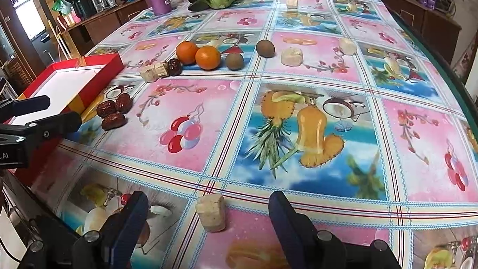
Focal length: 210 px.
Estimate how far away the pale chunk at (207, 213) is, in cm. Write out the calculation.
True size ≈ 1.7 cm
Opposite edges: (197, 215), (225, 211)
Size in pixels = √((225 - 197)² + (215 - 211)²) = 28 px
Depth = focal length · true size / size in pixels = 210 · 1.7 / 28 = 12.8 cm
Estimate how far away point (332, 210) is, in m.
0.118
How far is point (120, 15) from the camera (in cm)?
130.7
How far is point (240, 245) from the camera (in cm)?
11.9
